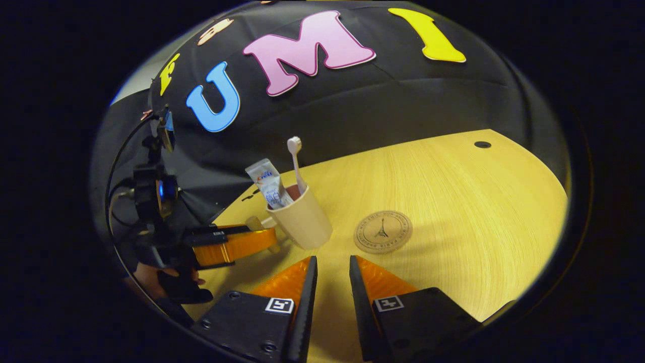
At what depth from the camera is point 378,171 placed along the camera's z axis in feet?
1.236

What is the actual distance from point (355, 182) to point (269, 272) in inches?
11.17

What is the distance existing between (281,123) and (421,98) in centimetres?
46.5

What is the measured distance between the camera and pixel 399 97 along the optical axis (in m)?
0.363

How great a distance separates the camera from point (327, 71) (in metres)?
0.355

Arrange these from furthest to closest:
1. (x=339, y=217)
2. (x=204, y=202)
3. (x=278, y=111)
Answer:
(x=204, y=202) > (x=278, y=111) > (x=339, y=217)

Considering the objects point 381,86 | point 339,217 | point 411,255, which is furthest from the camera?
point 381,86

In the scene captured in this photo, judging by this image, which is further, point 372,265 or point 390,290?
point 372,265

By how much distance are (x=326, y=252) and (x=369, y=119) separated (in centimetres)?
42.8

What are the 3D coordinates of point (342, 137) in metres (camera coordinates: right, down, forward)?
(0.063, -0.183, 0.510)

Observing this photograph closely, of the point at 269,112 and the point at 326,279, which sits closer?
the point at 326,279

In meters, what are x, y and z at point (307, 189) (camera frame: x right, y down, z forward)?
(-0.021, 0.004, 0.217)

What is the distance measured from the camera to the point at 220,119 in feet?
1.685

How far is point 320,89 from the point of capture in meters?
0.402

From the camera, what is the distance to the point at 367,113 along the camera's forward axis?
0.429 meters

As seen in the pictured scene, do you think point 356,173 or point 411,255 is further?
point 356,173

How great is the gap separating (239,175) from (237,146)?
0.181 m

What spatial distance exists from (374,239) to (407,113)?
422 mm

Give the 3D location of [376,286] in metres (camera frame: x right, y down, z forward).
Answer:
(0.036, 0.077, 0.087)

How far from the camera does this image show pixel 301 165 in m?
0.628

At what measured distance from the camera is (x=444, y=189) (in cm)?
22.3

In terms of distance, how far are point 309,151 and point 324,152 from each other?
5.6cm

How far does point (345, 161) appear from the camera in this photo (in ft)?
1.706
